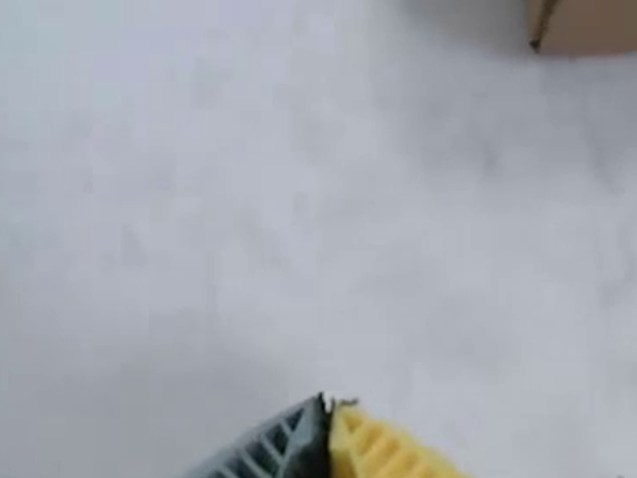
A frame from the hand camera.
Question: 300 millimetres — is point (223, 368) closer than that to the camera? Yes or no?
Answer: Yes

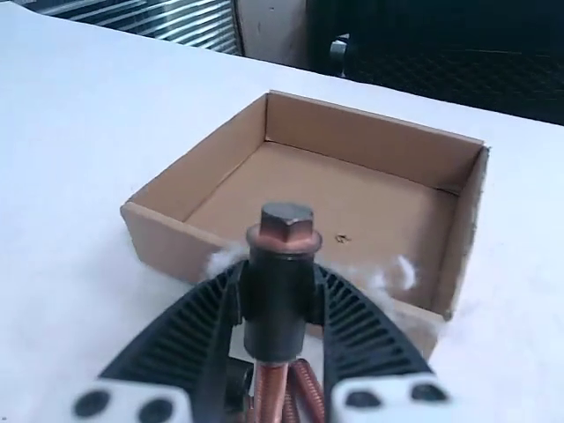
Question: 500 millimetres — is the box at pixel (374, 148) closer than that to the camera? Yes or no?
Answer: Yes

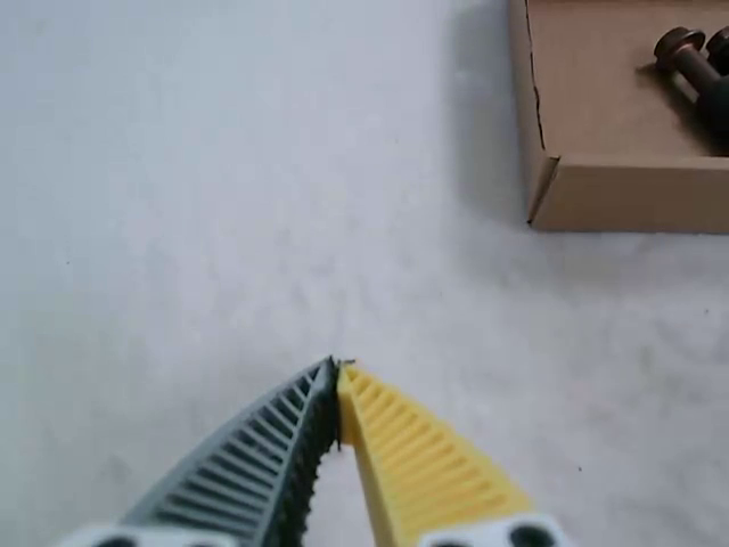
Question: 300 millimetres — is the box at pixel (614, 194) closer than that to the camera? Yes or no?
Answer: Yes

